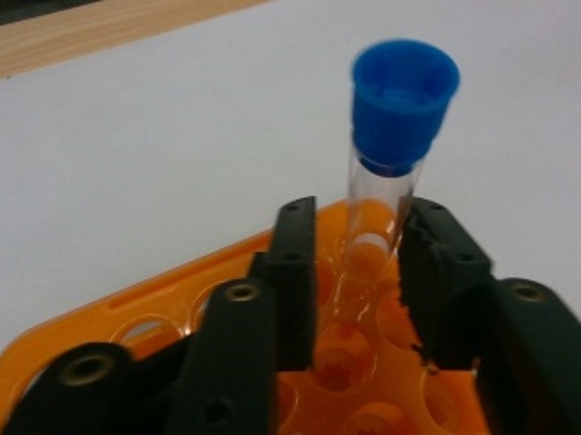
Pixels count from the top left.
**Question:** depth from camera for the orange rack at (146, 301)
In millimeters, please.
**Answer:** ~114mm.

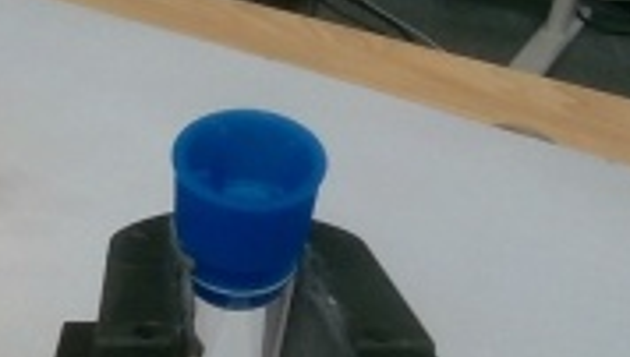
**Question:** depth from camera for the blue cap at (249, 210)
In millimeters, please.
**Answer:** ~70mm.

